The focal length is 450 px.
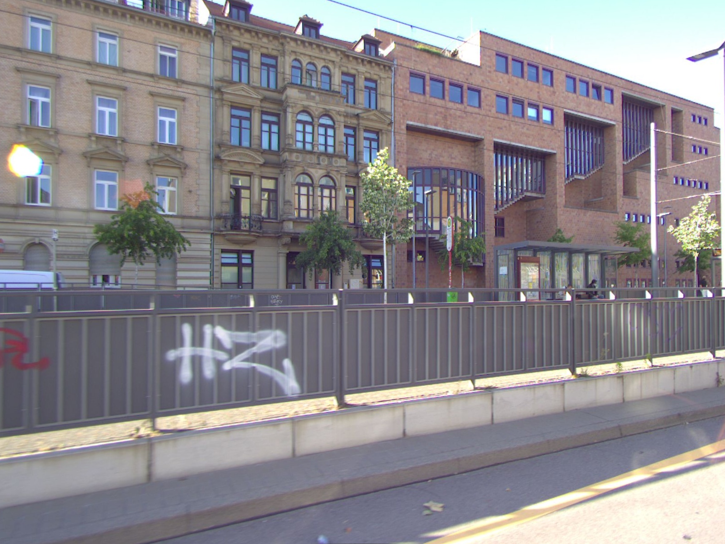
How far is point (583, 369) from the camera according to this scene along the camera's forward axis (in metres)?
5.17

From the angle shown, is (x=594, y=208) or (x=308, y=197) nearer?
(x=308, y=197)

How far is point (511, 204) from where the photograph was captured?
42.3 m

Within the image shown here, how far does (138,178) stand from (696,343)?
25956mm

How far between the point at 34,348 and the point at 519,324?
4153 mm

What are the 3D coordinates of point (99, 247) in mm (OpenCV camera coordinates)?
(-14115, -1272, 24281)

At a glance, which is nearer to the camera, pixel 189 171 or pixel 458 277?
pixel 189 171

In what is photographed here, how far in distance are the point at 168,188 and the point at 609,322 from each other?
25.2m

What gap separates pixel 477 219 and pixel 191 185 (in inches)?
820

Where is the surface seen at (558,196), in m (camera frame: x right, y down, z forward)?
(17.61, -6.49, 40.00)

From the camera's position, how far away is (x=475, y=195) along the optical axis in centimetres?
3441

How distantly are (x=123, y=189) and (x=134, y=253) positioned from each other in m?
4.78

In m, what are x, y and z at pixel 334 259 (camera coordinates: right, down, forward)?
(-1.61, -0.70, 25.80)

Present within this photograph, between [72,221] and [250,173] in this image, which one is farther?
[250,173]

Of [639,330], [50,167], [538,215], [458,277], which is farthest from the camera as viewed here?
[538,215]

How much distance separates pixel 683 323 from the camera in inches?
236

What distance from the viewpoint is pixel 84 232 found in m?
23.6

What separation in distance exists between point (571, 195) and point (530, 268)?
3064cm

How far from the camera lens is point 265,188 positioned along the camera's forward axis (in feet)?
92.1

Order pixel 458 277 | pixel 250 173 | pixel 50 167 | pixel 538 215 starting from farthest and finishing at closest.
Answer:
pixel 538 215, pixel 458 277, pixel 250 173, pixel 50 167

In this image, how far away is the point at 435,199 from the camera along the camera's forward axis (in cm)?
3851

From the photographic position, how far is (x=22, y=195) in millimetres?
22743

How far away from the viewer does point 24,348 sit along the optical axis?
2.78m
